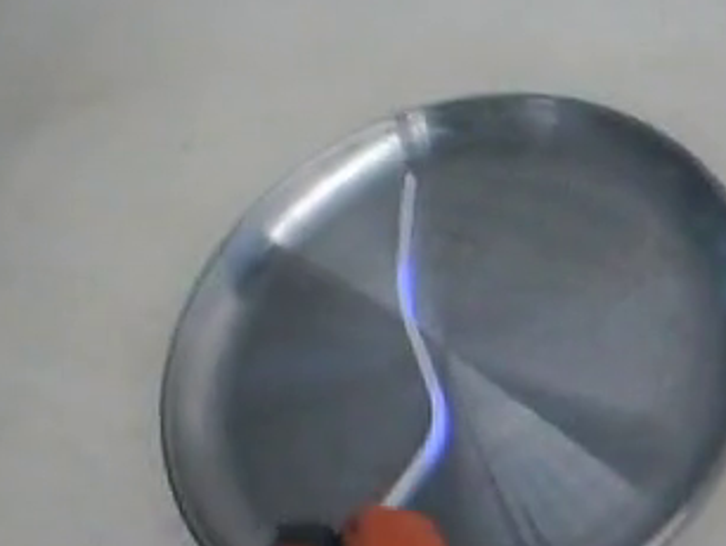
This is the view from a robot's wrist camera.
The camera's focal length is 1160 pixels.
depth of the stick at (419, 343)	47 cm
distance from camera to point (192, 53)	62 cm
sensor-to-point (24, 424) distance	52 cm
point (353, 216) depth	52 cm
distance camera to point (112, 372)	52 cm
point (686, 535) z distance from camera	39 cm
